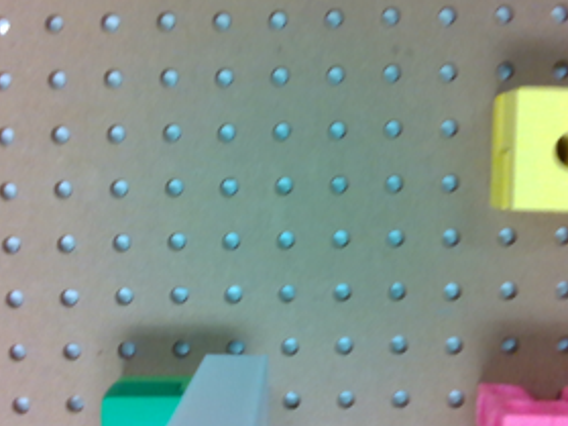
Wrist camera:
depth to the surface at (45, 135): 11 inches
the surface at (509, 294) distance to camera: 11 inches
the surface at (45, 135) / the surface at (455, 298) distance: 8 inches
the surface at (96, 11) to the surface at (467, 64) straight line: 7 inches
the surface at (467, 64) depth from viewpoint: 11 inches
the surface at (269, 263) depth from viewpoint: 11 inches
